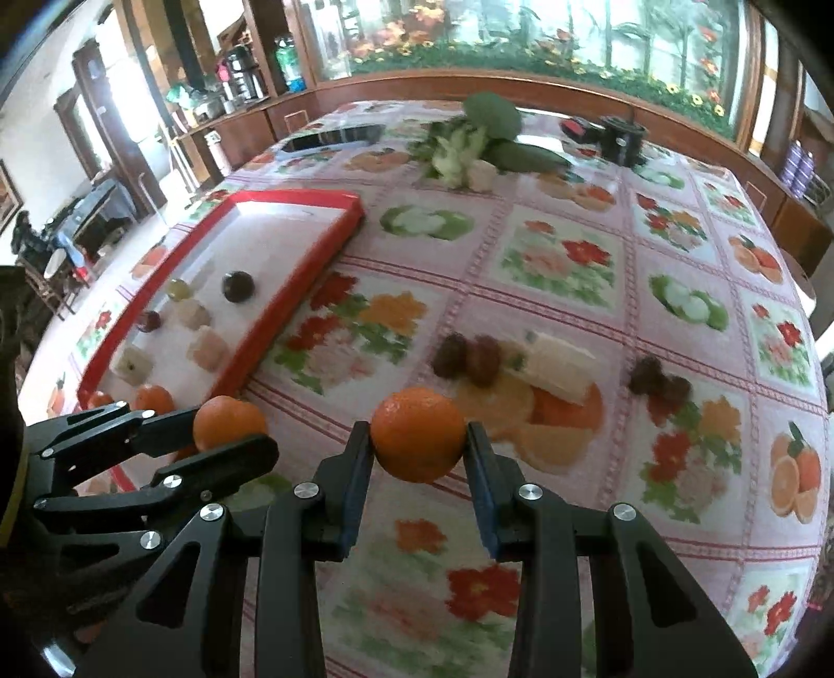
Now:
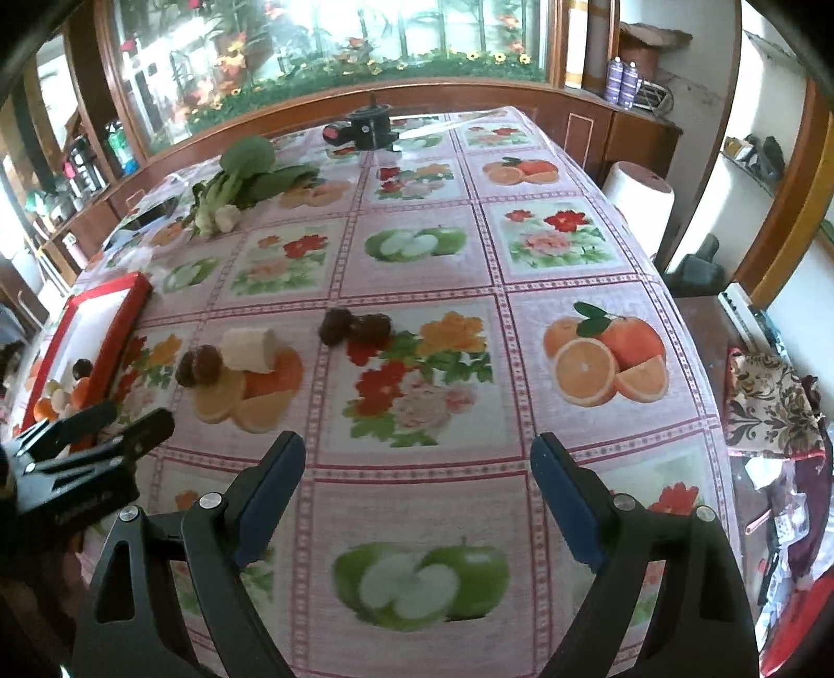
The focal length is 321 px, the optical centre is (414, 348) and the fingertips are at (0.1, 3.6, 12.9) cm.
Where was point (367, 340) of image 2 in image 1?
[664, 400]
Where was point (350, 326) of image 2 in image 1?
[663, 383]
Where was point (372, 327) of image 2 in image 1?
[677, 390]
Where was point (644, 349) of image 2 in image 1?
[812, 479]
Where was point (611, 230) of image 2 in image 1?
[812, 357]
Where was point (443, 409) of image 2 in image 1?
[708, 491]
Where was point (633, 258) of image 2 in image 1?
[821, 392]
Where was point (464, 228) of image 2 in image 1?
[725, 305]
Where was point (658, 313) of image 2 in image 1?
[824, 450]
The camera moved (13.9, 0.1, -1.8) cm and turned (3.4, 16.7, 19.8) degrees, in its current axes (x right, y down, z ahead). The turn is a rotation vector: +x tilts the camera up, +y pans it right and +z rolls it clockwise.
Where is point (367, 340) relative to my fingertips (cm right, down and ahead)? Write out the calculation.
Match in image 1: (664, 400)
Lens distortion: too large to triangulate
Depth by eye ≈ 20.3 cm
Right of the camera = (x - centre x) · depth / focal length = (367 - 414) · 20.3 / 321 = -3.0 cm
Down from the camera = (y - centre y) · depth / focal length = (340 - 348) · 20.3 / 321 = -0.5 cm
From the fingertips = (right, down, depth) - fingertips = (-3.0, -0.5, 20.3) - (0.1, 3.6, 12.9) = (-3.1, -4.1, 7.4) cm
Would closing now pinch that exact spot? no
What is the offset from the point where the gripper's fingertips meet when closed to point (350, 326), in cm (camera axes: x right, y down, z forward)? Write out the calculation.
Match in image 1: (663, 383)
Lens distortion: too large to triangulate
Depth by eye ≈ 20.2 cm
Right of the camera = (x - centre x) · depth / focal length = (350 - 414) · 20.2 / 321 = -4.0 cm
Down from the camera = (y - centre y) · depth / focal length = (326 - 348) · 20.2 / 321 = -1.4 cm
From the fingertips = (right, down, depth) - fingertips = (-4.0, -1.4, 20.2) - (0.1, 3.6, 12.9) = (-4.1, -5.0, 7.3) cm
Would closing now pinch that exact spot? no
